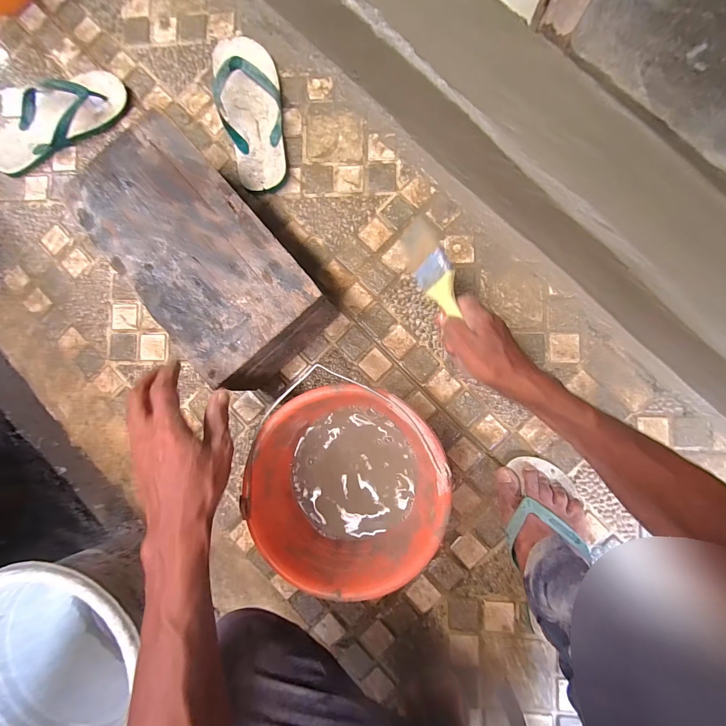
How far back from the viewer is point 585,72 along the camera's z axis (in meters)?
0.424

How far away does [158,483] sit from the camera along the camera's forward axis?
0.317 m

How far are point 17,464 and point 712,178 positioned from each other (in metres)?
1.251

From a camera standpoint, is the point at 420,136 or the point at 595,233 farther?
the point at 420,136

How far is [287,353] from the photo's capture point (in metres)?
0.532

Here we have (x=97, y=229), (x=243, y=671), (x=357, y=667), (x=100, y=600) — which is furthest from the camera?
(x=357, y=667)

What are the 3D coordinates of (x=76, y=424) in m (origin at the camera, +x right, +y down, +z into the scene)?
(-0.489, 0.104, 0.602)

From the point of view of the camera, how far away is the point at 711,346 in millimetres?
433

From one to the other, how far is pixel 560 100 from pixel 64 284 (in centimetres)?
79.7

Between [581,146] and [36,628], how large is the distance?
1014mm

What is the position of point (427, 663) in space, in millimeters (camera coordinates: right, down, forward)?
(97, 453, 532)

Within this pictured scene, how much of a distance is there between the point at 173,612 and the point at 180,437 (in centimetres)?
14.0

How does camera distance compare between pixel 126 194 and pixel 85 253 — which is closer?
pixel 126 194

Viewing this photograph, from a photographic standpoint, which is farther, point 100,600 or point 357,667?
point 357,667

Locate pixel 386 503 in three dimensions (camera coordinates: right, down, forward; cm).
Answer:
(3.3, 19.9, 49.9)

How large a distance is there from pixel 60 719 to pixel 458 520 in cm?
61.5

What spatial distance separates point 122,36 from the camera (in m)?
0.617

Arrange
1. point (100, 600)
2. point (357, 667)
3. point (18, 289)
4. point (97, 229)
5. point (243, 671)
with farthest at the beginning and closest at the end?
point (18, 289), point (357, 667), point (97, 229), point (100, 600), point (243, 671)

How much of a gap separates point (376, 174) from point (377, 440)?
42.7cm

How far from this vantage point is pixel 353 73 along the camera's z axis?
0.582 metres

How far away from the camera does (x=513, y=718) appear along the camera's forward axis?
38.8cm

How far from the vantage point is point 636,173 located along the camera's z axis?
42.6 centimetres

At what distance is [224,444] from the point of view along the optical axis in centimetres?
35.2
